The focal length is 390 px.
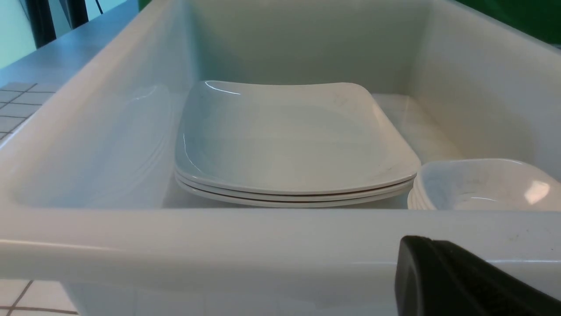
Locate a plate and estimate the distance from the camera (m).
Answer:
[284,135], 0.454 m

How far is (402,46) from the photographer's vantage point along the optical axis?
57.8cm

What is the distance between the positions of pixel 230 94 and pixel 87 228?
40.3cm

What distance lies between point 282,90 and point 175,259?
43.5 centimetres

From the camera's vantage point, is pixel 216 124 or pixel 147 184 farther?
pixel 216 124

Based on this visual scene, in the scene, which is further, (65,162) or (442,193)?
(442,193)

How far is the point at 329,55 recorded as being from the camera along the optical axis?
0.584 m

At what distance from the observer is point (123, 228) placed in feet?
0.459

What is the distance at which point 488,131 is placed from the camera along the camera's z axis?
0.427 meters

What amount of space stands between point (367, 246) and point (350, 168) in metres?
0.273

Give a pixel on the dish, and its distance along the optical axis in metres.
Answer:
[482, 184], 0.346 metres

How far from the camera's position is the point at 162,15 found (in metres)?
0.406

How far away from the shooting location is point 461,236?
13.8 centimetres

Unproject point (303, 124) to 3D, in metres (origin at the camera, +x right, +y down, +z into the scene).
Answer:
(0.027, -0.047, 0.478)

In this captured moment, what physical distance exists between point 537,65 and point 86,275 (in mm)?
399

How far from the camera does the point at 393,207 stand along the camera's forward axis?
36.8 centimetres

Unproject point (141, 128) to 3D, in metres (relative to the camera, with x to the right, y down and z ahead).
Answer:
(-0.112, -0.028, 0.316)

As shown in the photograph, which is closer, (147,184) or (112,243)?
(112,243)

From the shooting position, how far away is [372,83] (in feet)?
1.997
